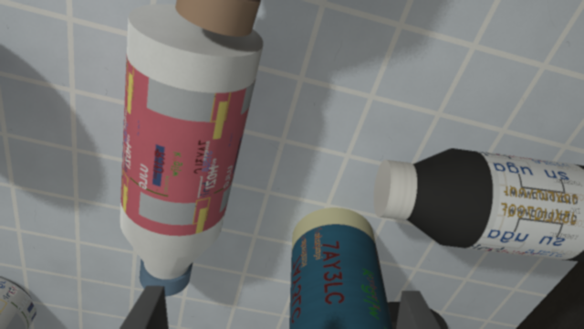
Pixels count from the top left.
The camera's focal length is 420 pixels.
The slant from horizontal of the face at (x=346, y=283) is 90 degrees.
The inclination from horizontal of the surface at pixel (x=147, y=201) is 18 degrees.
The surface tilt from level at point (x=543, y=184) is 63 degrees.
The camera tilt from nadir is 34 degrees.
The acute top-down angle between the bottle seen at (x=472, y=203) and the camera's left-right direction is 8 degrees.
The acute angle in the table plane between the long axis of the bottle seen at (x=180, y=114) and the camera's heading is 13 degrees.
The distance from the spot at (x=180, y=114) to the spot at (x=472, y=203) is 13.6 cm.
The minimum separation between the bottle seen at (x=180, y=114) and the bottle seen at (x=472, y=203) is 7.4 cm.
